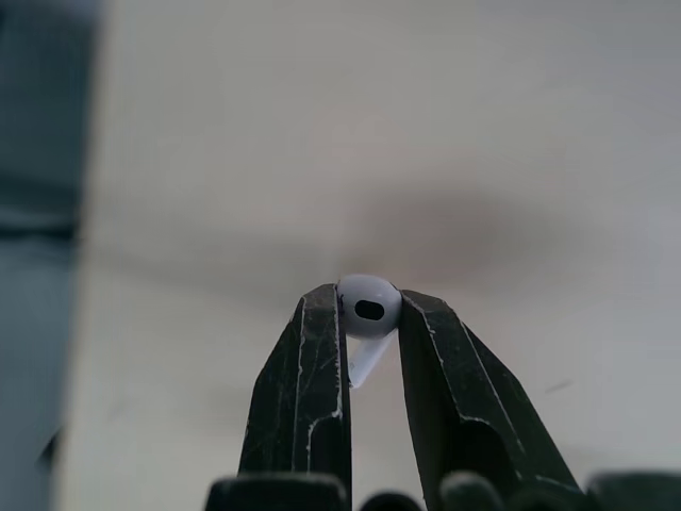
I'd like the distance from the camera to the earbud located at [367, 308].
Looks like 4 in.
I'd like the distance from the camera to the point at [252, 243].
Looks like 4 in.
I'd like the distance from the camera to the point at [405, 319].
Looks like 4 in.
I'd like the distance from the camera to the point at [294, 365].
Looks like 3 in.
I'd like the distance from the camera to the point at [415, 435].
Looks like 3 in.
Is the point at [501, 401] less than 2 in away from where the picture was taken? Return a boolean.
False
